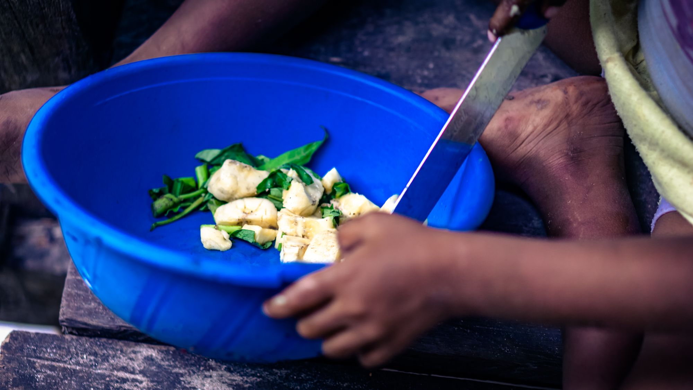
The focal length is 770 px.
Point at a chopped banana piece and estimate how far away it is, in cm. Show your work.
Pixel: (247, 213)
Endpoints: (214, 213), (275, 212)
Apparent size = sqrt((275 - 214)^2 + (213 - 212)^2) = 61 px
Physical size ≈ 5.1 cm
Distance = focal length * physical size / apparent size = 770 * 5.1 / 61 = 64.4 cm
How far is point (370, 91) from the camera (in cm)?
67.4
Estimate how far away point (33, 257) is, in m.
0.874
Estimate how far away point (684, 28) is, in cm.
50.5
